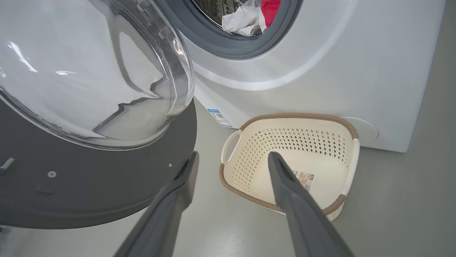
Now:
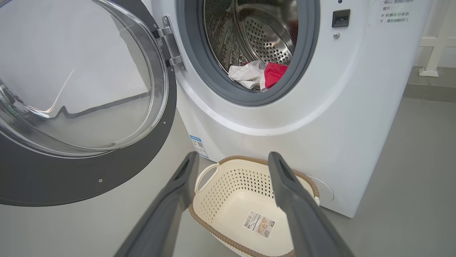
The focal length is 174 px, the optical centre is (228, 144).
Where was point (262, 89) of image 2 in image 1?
[263, 31]
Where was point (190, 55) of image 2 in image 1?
[174, 21]
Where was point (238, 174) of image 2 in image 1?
[264, 135]
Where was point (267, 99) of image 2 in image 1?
[270, 40]
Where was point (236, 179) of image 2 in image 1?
[263, 140]
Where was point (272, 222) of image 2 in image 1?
[311, 176]
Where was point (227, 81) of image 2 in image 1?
[224, 36]
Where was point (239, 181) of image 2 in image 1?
[268, 142]
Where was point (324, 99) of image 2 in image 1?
[341, 14]
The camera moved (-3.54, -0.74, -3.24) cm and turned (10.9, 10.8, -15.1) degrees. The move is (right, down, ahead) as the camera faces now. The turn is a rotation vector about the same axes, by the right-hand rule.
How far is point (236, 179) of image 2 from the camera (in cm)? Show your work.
Same point in image 1: (263, 140)
Lens distortion: small
Without the rotation = (263, 140) rotated by (-10.9, -10.8, 15.1) degrees = (226, 178)
Shift in x = 226 - 236 = -10 px
Pixels from centre = 226 - 228 = -2 px
Depth = (focal length * move right - pixels from centre * move ahead) / shift = (174 * (-3.54) - (-2) * (-3.24)) / (-10) = (-615.96 - 6.48) / (-10) = -622.44 / (-10) = 62.2 cm
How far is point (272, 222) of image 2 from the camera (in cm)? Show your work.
Same point in image 1: (311, 176)
Lens distortion: small
Without the rotation = (311, 176) rotated by (-10.9, -10.8, 15.1) degrees = (263, 225)
Shift in x = 263 - 272 = -9 px, too small to triangulate
Estimated depth ≈ 52.3 cm
